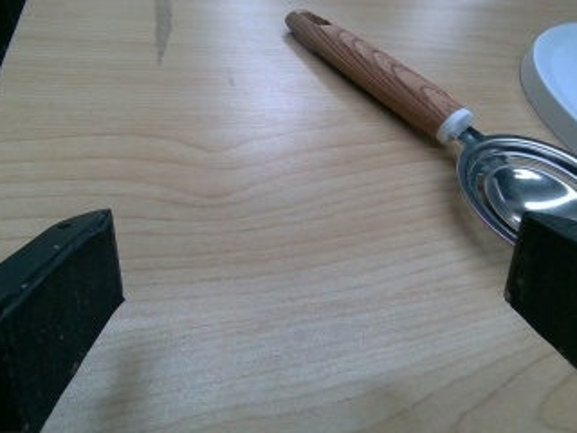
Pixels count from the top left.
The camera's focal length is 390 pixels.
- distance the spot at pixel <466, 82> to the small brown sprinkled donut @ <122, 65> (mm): not in this picture
- spoon in frame: YES
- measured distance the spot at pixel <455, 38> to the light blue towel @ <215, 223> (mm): no light blue towel visible
- the spot at pixel <229, 396> range from camera (mm): 104
